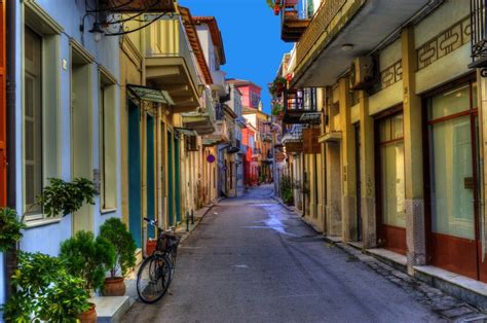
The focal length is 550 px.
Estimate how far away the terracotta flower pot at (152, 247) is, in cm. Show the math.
Opposite edges: (149, 238), (149, 255)
Actual span: about 30.6 cm
Span in the image = 255 - 238 = 17 px
Distance = focal length * actual span / span in the image = 550 * 30.6 / 17 = 990.0 cm
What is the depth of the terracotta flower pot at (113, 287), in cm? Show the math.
Opposite edges: (102, 286), (125, 286)
Actual span: about 31.8 cm
Span in the image = 125 - 102 = 23 px
Distance = focal length * actual span / span in the image = 550 * 31.8 / 23 = 760.4 cm
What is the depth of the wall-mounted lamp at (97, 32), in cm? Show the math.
Opposite edges: (92, 24), (102, 38)
Actual span: about 23.7 cm
Span in the image = sqrt((102 - 92)^2 + (38 - 24)^2) = 17 px
Distance = focal length * actual span / span in the image = 550 * 23.7 / 17 = 766.8 cm
